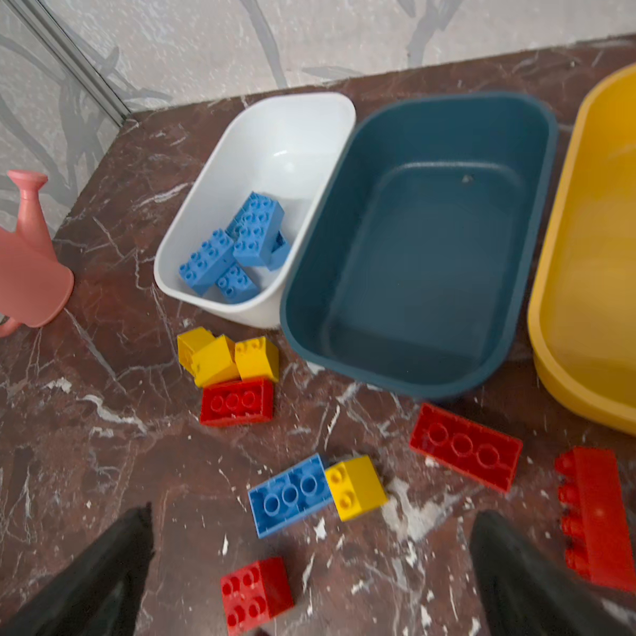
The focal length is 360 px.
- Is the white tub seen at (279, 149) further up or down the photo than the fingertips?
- up
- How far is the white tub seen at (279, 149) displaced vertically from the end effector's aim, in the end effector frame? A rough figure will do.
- up: 7 centimetres
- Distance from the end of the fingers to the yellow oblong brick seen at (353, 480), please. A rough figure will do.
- 17 centimetres
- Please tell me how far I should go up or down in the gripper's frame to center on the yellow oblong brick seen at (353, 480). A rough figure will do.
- down: 12 centimetres
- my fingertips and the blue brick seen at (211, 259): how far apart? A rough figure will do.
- 31 centimetres
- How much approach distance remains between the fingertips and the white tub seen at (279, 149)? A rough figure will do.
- 43 centimetres
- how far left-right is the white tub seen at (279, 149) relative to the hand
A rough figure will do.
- left: 4 centimetres
